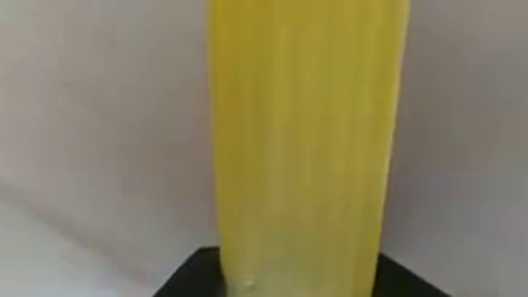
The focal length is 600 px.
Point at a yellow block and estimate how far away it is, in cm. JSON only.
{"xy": [305, 11], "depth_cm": 7.7}
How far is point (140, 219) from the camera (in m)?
0.122
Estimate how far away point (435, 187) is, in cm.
11.4
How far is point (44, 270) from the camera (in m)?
0.129
